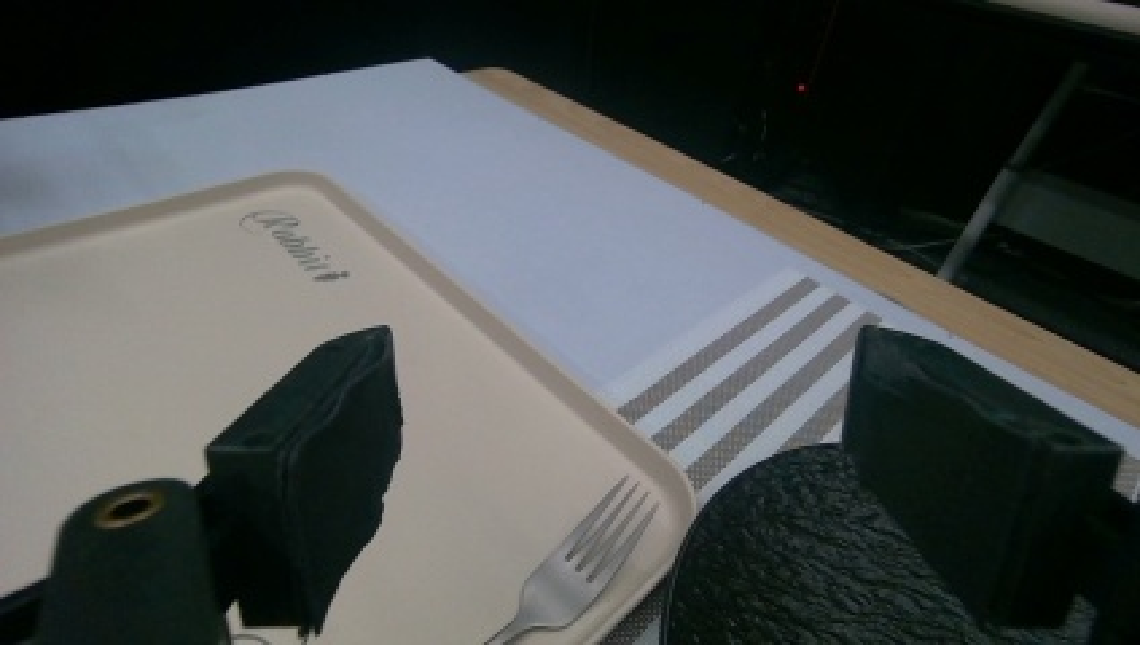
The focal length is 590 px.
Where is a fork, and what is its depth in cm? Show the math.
Position in the image: (576, 571)
Endpoints: (551, 552), (596, 595)
Span in pixels = √((596 - 551)² + (595 - 552)²) = 62 px
True span ≈ 2.3 cm
Distance from the camera = focal length · true span / span in pixels = 590 · 2.3 / 62 = 21.9 cm
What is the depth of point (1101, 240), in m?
1.273
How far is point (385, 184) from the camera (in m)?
0.448
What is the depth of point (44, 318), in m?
0.300
